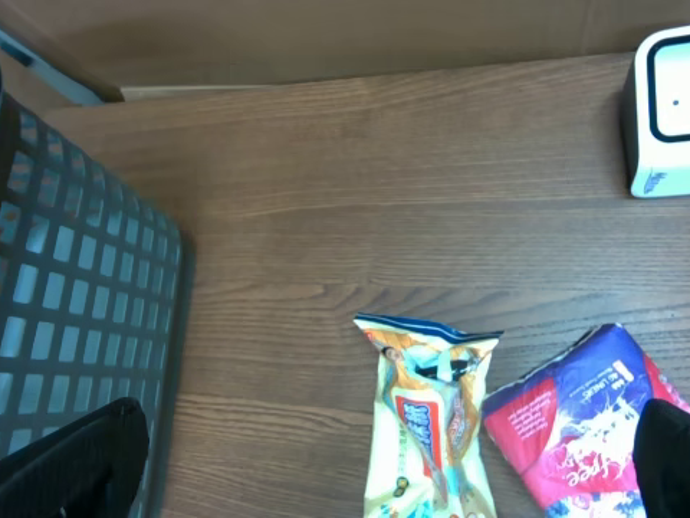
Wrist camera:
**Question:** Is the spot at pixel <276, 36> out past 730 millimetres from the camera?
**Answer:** No.

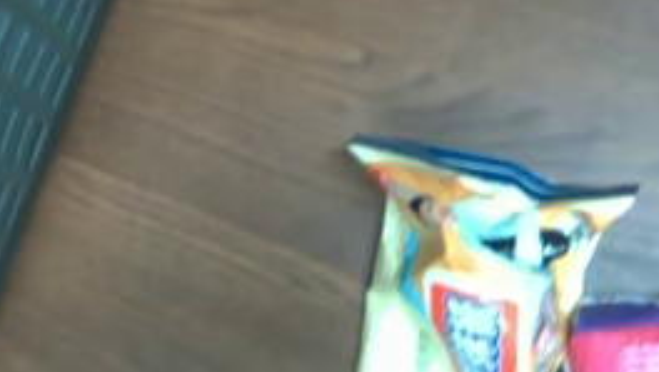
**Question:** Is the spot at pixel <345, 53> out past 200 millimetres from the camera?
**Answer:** Yes.

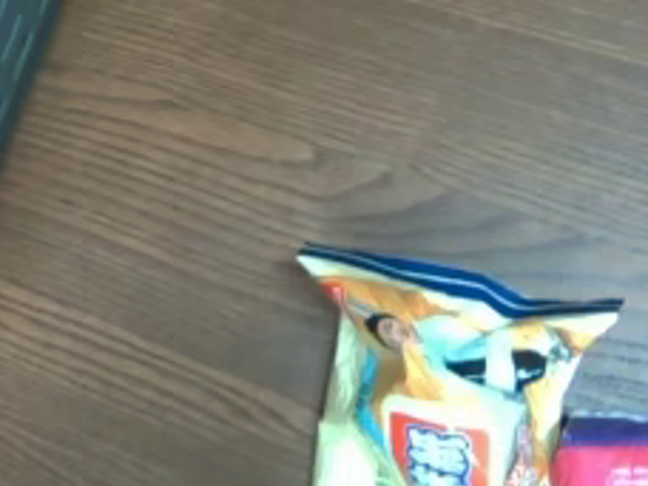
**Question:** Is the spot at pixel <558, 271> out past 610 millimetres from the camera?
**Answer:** No.

